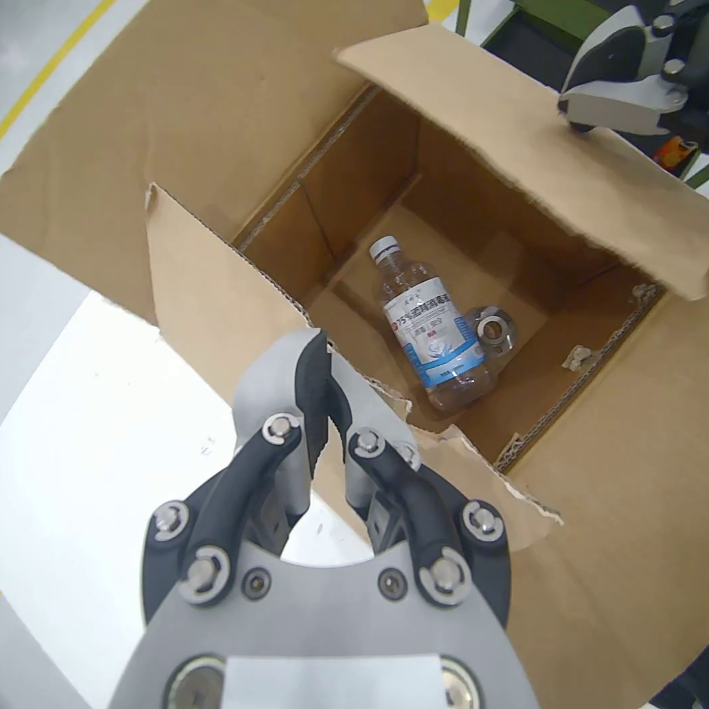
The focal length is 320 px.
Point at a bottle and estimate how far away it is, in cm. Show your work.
Pixel: (446, 355)
Endpoints: (384, 237), (471, 401)
Span in pixels = √((471 - 384)² + (401 - 237)²) = 186 px
Physical span ≈ 18.1 cm
Distance = focal length × physical span / span in pixels = 320 × 18.1 / 186 = 31.1 cm
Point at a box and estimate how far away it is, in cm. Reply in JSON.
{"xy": [625, 476], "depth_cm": 15.9}
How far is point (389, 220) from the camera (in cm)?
37.2
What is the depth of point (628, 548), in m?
0.149
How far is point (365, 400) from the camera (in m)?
0.103
